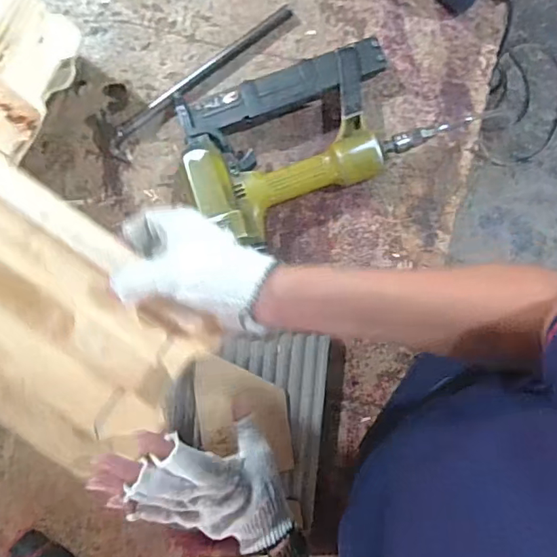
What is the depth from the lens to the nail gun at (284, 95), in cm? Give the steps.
Edge pixels: (189, 190), (386, 64)
Real size across the line of sight ≈ 30.1 cm
Size in the image = √((386 - 189)² + (190 - 64)²) = 234 px
Focal length ≈ 500 px
Depth = focal length × real size / size in the image = 500 × 30.1 / 234 = 64.3 cm
